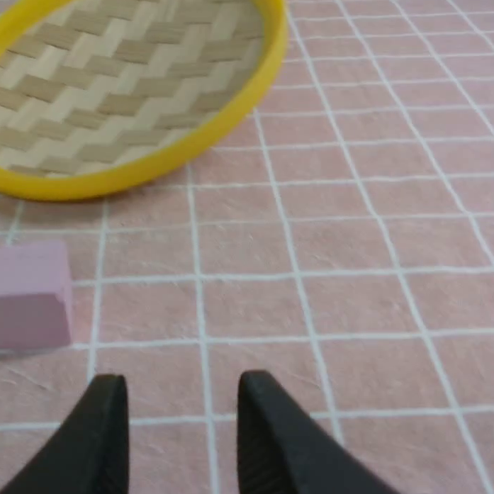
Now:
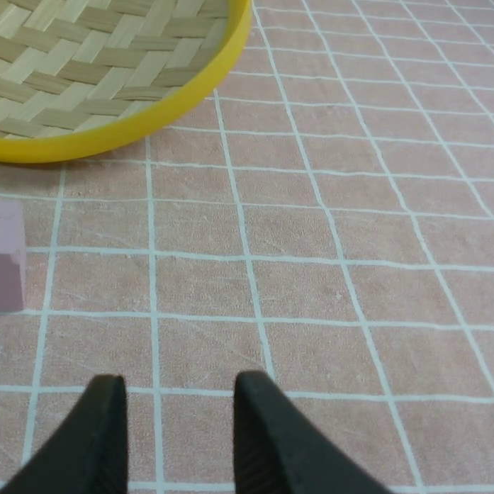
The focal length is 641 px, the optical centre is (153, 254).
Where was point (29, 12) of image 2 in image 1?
[66, 51]
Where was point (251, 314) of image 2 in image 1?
[304, 332]
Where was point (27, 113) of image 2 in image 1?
[68, 149]
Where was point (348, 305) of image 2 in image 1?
[407, 316]
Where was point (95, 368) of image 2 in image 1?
[145, 399]
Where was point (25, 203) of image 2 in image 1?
[68, 238]
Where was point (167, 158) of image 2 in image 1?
[209, 180]
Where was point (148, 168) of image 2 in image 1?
[190, 192]
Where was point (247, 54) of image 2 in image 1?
[286, 68]
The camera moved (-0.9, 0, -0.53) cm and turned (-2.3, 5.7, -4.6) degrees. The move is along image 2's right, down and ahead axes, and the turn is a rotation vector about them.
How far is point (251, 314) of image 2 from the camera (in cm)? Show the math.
Match in image 1: (304, 332)
Lens distortion: small
Corrected for the turn = (304, 332) rotated by (2.3, -5.7, 4.6) degrees = (232, 314)
Shift in x = 232 - 251 = -19 px
Pixels from centre = 232 - 153 = 79 px
Depth = (focal length * move right - pixels from centre * move ahead) / shift = (641 * (-0.9) - 79 * (-0.53)) / (-19) = (-576.9 - (-41.87)) / (-19) = -535.03 / (-19) = 28.2 cm
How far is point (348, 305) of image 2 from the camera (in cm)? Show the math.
Match in image 1: (407, 316)
Lens distortion: small
Corrected for the turn = (407, 316) rotated by (2.3, -5.7, 4.6) degrees = (331, 305)
Shift in x = 331 - 348 = -17 px
Pixels from centre = 331 - 153 = 178 px
Depth = (focal length * move right - pixels from centre * move ahead) / shift = (641 * (-0.9) - 178 * (-0.53)) / (-17) = (-576.9 - (-94.34)) / (-17) = -482.56 / (-17) = 28.4 cm
